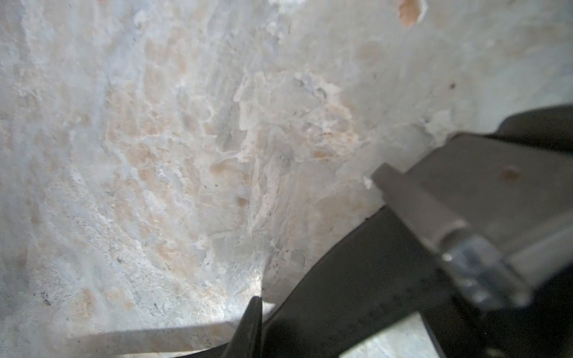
### What is the depth value of point x=42, y=214?
A: 6 centimetres B: 30 centimetres C: 14 centimetres
C

### Report the depth value at point x=408, y=69.
A: 13 centimetres B: 7 centimetres
B

### If you measured from the camera, would point x=150, y=153 or point x=235, y=25 be closer?
A: point x=150, y=153 B: point x=235, y=25
B

### Determine whether point x=435, y=27 is positioned at a distance of less than 3 centimetres from the camera.
A: Yes B: No
B

### How far does the camera sit from point x=484, y=93?
A: 2 centimetres B: 3 centimetres C: 12 centimetres D: 6 centimetres
D

### Looking at this photo, what's the depth of point x=300, y=78?
A: 8 centimetres B: 4 centimetres C: 14 centimetres
A

### how far apart point x=42, y=214 and point x=435, y=27
A: 11 centimetres B: 23 centimetres
B

